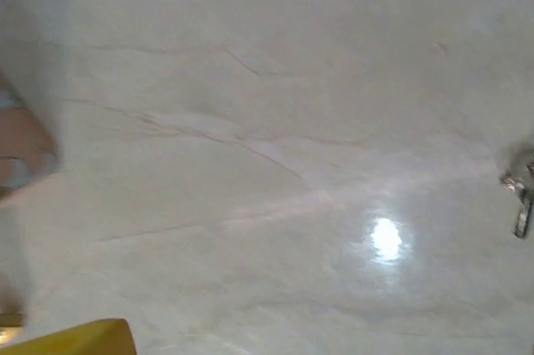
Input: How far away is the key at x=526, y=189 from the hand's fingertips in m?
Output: 0.105
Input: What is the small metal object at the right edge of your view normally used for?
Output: It looks like a key, which is used for opening and closing locks.
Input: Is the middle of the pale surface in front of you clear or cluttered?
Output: Clear
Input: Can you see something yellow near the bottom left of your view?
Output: Yes, part of a yellow object is visible there.
